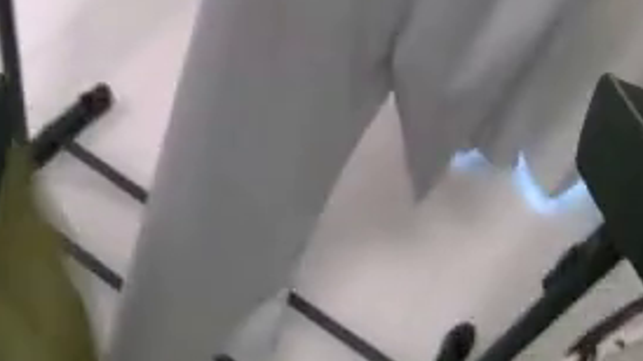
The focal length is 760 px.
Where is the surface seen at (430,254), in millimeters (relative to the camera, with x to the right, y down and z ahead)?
(177, 120, 1302)

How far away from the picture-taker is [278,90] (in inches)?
21.91

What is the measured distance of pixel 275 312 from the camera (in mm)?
1162

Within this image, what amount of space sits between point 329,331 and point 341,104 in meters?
0.616

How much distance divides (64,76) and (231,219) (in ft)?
2.645

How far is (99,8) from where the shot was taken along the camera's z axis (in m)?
1.445

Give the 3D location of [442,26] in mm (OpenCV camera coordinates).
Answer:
(92, -121, 594)

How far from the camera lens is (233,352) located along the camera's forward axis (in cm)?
111.2

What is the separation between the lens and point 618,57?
3.925 feet

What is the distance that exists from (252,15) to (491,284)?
921mm

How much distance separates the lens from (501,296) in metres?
1.286

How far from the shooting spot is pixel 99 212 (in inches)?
46.78

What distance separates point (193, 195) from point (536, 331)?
1.286ft

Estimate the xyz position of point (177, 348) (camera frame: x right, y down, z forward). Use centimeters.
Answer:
(-15.0, 17.1, 78.0)

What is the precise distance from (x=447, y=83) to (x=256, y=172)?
19.3cm

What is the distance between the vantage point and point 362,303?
1.218 meters

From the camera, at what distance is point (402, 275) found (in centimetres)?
126.4

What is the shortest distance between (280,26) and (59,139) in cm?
83.2
